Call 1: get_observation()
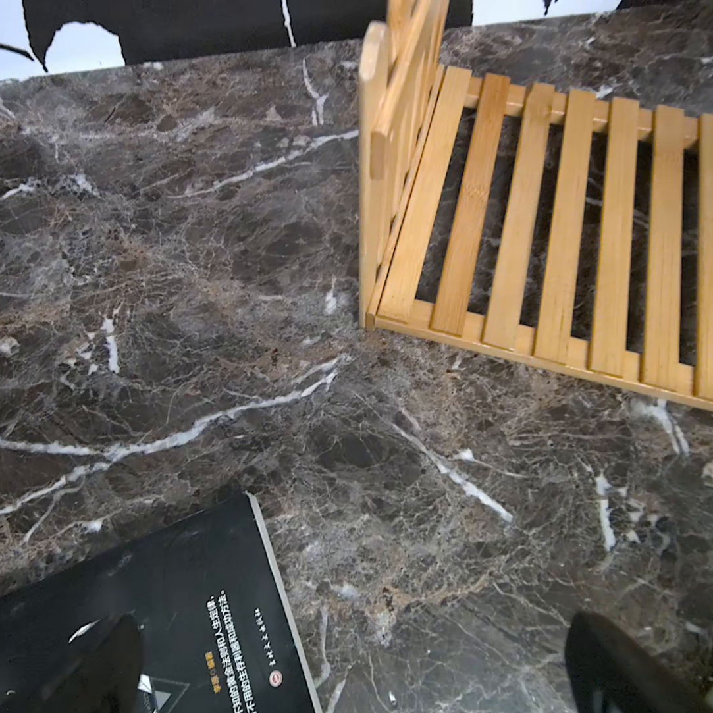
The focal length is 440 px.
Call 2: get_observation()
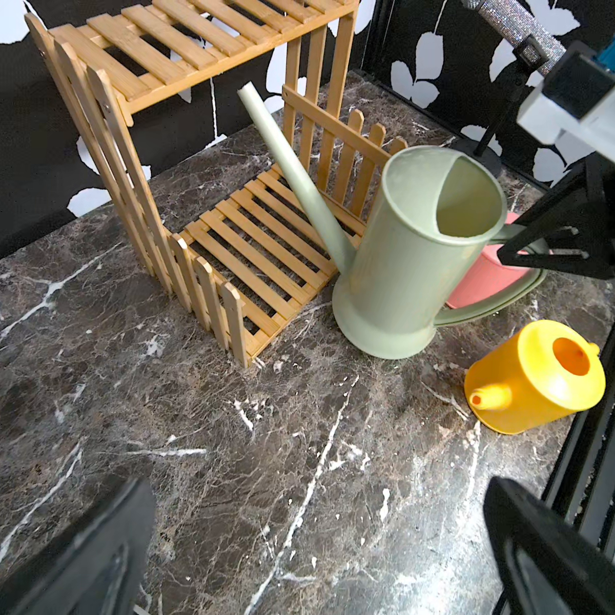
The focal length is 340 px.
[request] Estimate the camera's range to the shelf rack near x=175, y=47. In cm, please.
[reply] 27.7 centimeters.
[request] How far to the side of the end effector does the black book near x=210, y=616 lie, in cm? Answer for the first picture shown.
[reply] 7.1 centimeters left.
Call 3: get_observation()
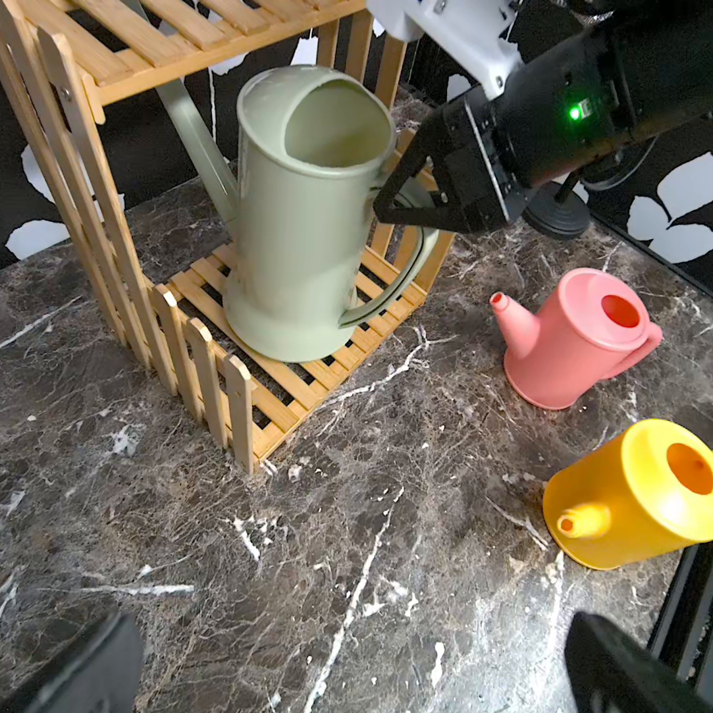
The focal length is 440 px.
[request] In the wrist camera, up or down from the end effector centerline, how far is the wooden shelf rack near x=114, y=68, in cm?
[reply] 11.9 centimeters up.
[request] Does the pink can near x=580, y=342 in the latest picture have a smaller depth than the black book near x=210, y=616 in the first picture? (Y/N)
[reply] N.
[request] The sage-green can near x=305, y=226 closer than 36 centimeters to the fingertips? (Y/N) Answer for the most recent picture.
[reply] Y.
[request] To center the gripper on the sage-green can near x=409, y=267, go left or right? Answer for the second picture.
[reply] Right.
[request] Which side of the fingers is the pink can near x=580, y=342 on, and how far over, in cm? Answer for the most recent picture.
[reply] 21.9 centimeters right.
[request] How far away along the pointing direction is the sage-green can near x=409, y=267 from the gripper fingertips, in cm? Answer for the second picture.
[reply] 23.4 centimeters.
